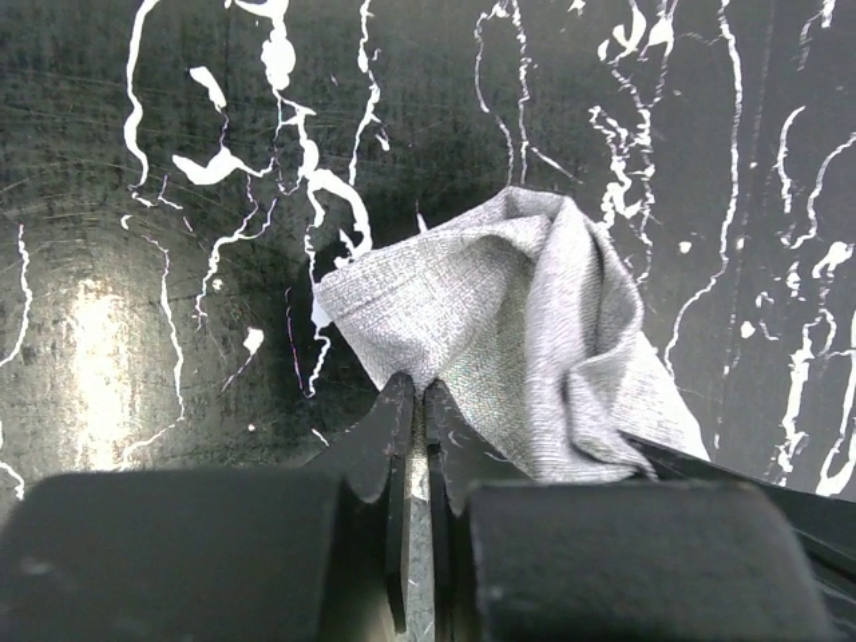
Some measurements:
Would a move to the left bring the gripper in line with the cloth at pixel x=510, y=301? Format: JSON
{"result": false}
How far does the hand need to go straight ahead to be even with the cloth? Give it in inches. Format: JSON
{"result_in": 0.6}
